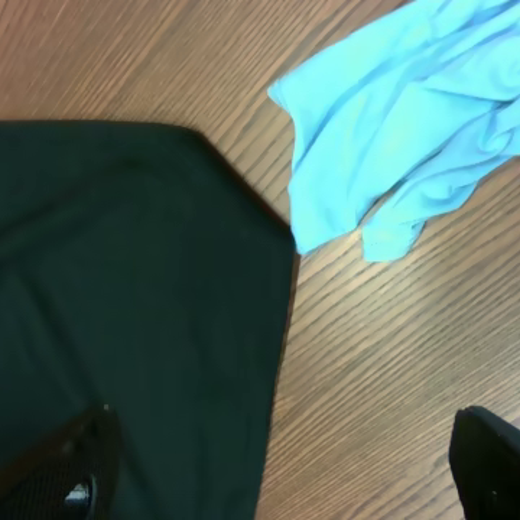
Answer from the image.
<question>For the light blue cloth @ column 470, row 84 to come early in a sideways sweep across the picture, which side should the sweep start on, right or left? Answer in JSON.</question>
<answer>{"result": "right"}</answer>
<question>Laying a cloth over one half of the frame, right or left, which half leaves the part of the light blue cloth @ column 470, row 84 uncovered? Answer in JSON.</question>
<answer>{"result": "left"}</answer>
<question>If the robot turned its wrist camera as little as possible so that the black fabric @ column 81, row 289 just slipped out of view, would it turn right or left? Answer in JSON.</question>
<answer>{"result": "right"}</answer>
